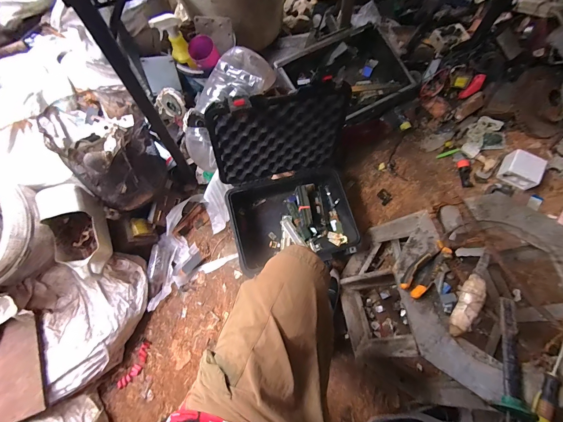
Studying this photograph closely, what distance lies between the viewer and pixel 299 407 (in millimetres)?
445

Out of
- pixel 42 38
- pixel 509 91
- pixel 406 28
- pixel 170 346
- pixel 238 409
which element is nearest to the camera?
pixel 238 409

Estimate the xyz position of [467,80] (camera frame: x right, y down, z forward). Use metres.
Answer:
(0.684, -0.482, 1.062)

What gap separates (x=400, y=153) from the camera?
1080 mm

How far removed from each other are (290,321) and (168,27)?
914 millimetres

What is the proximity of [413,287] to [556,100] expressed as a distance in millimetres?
1009

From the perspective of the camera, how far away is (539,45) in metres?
1.056

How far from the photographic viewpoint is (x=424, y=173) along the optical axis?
104.7 centimetres

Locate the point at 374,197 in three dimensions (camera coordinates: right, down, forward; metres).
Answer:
(0.329, -0.047, 1.019)

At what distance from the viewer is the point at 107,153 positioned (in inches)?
27.89

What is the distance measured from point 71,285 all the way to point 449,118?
1.381 metres

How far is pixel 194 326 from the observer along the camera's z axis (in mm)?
885

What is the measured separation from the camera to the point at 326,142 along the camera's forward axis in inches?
33.45

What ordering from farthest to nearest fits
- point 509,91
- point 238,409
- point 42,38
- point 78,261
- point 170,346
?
point 42,38, point 509,91, point 170,346, point 78,261, point 238,409

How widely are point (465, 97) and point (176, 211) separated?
114.0 centimetres

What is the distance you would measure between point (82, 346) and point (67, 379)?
0.260 feet

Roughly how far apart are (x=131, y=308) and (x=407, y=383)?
820 millimetres

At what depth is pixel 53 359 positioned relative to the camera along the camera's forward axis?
2.511ft

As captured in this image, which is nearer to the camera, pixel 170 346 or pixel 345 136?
pixel 170 346

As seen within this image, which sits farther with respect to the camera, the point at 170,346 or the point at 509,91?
the point at 509,91

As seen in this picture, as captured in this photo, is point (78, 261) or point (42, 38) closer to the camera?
point (78, 261)

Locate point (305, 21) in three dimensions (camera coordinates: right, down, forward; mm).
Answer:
(107, -842, 1282)

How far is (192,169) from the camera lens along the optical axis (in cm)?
99.0
